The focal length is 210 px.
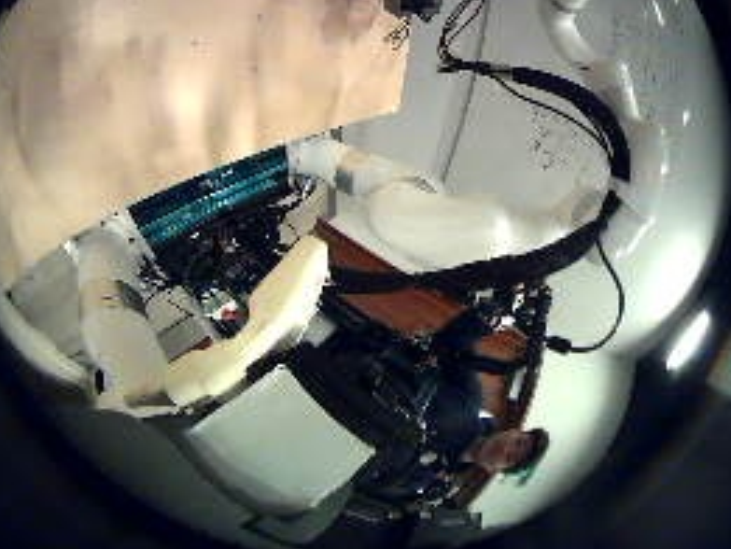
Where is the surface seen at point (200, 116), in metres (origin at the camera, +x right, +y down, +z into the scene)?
(-0.218, -0.176, 0.169)

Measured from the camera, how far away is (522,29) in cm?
33.0

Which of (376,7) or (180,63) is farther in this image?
(376,7)

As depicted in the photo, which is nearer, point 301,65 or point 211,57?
point 211,57

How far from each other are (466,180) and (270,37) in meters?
1.11

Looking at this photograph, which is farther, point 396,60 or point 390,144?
point 390,144

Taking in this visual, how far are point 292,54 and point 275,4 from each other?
88 mm

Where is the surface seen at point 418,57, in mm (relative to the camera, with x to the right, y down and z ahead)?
(301, -1002, 641)

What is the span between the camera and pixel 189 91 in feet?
0.44

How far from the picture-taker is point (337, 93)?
0.32 metres

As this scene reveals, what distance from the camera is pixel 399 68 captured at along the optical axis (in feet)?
1.34

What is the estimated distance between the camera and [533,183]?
2.689 ft

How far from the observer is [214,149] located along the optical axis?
22.0 centimetres

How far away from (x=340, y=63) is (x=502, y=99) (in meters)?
0.83

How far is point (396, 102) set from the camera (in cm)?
51.2

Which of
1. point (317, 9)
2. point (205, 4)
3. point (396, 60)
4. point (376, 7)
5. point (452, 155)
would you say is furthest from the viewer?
point (452, 155)

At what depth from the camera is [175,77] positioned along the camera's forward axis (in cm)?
10.7

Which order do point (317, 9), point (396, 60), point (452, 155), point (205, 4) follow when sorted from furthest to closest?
point (452, 155), point (396, 60), point (317, 9), point (205, 4)

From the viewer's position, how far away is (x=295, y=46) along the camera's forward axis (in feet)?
0.59

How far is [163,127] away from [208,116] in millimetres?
64

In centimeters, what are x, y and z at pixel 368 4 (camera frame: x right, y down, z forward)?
(1.9, -51.3, 18.2)

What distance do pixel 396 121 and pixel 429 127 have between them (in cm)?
20.7

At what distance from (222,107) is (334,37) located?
9.88 inches
